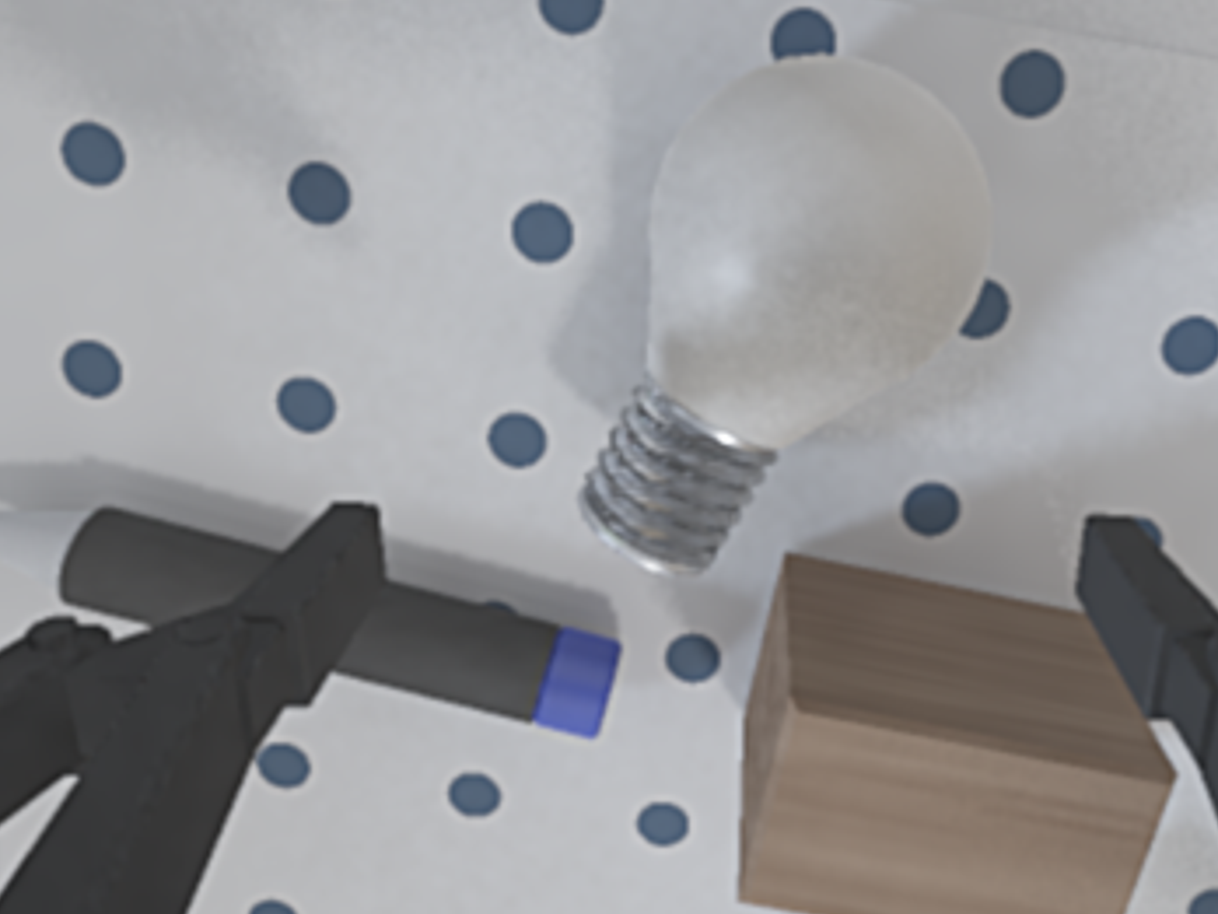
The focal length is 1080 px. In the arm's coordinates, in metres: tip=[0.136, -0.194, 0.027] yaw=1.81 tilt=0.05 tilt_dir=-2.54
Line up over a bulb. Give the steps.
Bulb: pixel (785, 288)
Going straight down, the gripper lands at: (737, 478)
Gap right in the picture ≈ 0.006 m
Gap up in the picture ≈ 0.034 m
Picture right, in the arm's axes = (cos(yaw), sin(yaw)) = (cos(1.81), sin(1.81)) = (-0.237, 0.972)
Picture up, in the arm's axes = (-sin(yaw), cos(yaw)) = (-0.972, -0.237)
Move = gap right × picture right + gap up × picture up = 0.006 × (-0.237, 0.972) + 0.034 × (-0.972, -0.237) = (-0.034, -0.002) m
New position = tip + move = (0.136, -0.194) + (-0.034, -0.002) = (0.102, -0.196) m
Length of the move = √((-0.034)² + (-0.002)²) = 0.034 m
Lined up before the move (within 0.02 m)? 0.034 ≥ 0.02, so no
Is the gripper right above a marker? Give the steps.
Marker: pixel (390, 646)
Going straight down, the gripper lands at: (737, 478)
Gap right in the picture ≈ -0.061 m
Gap up in the picture ≈ -0.040 m
Picture right, in the arm's axes = (cos(yaw), sin(yaw)) = (cos(1.81), sin(1.81)) = (-0.237, 0.972)
Picture up, in the arm's axes = (-sin(yaw), cos(yaw)) = (-0.972, -0.237)
Move = gap right × picture right + gap up × picture up = -0.061 × (-0.237, 0.972) + (-0.040) × (-0.972, -0.237) = (0.053, -0.050) m
New position = tip + move = (0.136, -0.194) + (0.053, -0.050) = (0.189, -0.244) m
Length of the move = √(0.053² + (-0.050)²) = 0.073 m
Lined up (within 0.02 m)? 0.073 ≥ 0.02, so no
